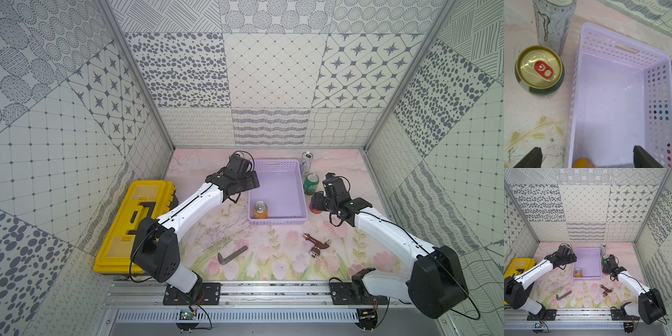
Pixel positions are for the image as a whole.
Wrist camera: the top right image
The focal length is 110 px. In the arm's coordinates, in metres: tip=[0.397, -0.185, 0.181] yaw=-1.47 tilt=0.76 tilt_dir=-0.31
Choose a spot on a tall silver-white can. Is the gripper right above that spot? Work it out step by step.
Tall silver-white can: at (552, 24)
Going straight down, the gripper lands at: (569, 137)
Offset right in the image ≈ -0.036 m
Offset up in the image ≈ 0.148 m
Image right, in the arm's axes = (cos(yaw), sin(yaw)) = (cos(-1.47), sin(-1.47)) = (0.101, -0.995)
Image up, in the arm's axes = (-sin(yaw), cos(yaw)) = (0.995, 0.101)
Move = offset right × image right + offset up × image up = -0.036 × (0.101, -0.995) + 0.148 × (0.995, 0.101) = (0.144, 0.051) m
New position = tip + move = (0.397, -0.185) + (0.144, 0.051) = (0.541, -0.134) m
Distance to move = √(0.144² + 0.051²) = 0.153 m
Lined up (within 0.02 m)? 0.153 ≥ 0.02, so no
